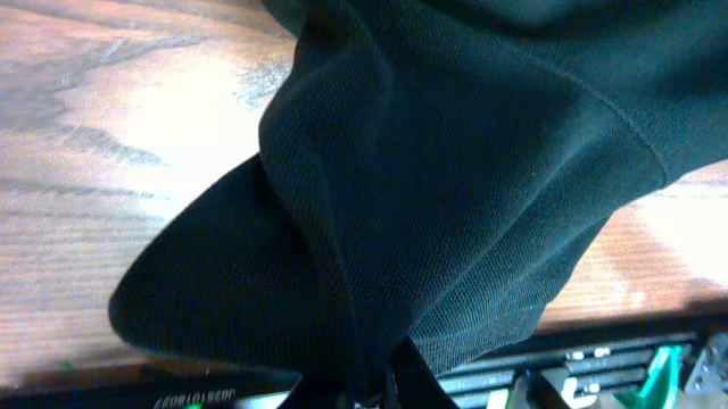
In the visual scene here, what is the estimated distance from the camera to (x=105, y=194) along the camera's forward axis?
0.631 ft

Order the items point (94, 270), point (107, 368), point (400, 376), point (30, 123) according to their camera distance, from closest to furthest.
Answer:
point (400, 376)
point (30, 123)
point (94, 270)
point (107, 368)

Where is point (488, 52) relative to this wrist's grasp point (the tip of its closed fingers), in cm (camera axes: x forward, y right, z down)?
(6.8, 5.5, -10.1)

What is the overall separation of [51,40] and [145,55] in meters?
0.037

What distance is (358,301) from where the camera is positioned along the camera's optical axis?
88mm

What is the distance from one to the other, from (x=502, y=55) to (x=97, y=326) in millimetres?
267

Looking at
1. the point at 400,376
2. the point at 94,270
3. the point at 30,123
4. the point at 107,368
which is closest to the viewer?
the point at 400,376

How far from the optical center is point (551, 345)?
0.955 feet

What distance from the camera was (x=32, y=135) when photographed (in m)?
0.175

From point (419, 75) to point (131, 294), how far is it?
121 mm

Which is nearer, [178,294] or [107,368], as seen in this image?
[178,294]

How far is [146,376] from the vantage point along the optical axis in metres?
0.236

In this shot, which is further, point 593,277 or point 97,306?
point 593,277

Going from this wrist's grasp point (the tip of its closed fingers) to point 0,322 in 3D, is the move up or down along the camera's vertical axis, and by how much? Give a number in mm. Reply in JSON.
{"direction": "down", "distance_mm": 32}

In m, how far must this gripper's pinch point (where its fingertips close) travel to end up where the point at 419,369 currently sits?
0.032

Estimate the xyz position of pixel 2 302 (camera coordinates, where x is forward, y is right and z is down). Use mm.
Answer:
(200, -199, 54)

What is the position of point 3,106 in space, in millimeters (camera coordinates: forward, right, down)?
(169, -167, -46)

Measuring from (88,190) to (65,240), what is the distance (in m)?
0.032

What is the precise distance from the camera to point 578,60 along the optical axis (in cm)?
18.7

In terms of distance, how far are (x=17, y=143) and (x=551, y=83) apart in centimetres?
25.8

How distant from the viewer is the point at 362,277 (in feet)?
0.302

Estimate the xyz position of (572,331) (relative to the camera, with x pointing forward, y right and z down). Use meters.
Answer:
(0.307, 0.173, 0.106)

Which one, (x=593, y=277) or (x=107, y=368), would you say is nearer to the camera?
(x=107, y=368)

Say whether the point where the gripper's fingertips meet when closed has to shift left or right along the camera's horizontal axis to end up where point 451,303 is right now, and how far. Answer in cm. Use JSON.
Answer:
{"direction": "right", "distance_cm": 2.6}

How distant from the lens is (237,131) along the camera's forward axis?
0.195 metres

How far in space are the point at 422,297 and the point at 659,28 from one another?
0.726 feet

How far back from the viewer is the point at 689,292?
1.072 ft
